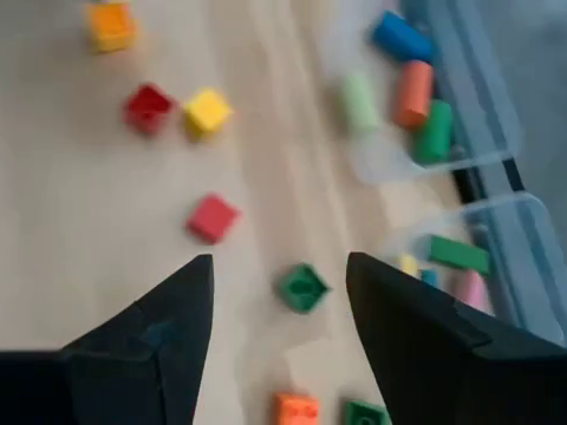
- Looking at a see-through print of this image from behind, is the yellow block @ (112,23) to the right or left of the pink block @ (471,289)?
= right
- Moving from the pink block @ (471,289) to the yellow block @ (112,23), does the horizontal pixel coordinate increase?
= no
